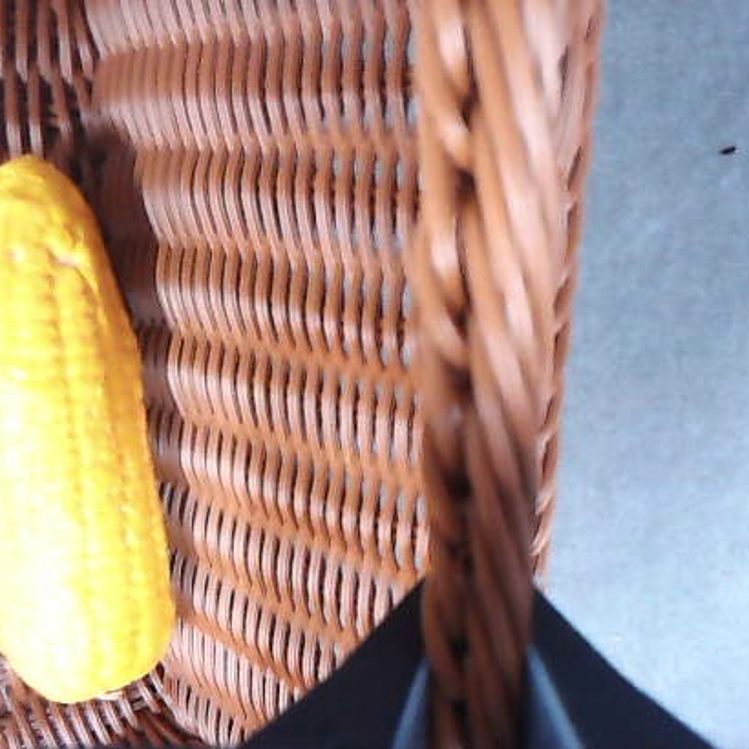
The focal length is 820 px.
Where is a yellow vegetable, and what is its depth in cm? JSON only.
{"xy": [44, 346], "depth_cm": 20.5}
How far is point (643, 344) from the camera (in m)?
0.295
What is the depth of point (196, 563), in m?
0.230
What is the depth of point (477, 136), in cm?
9.0
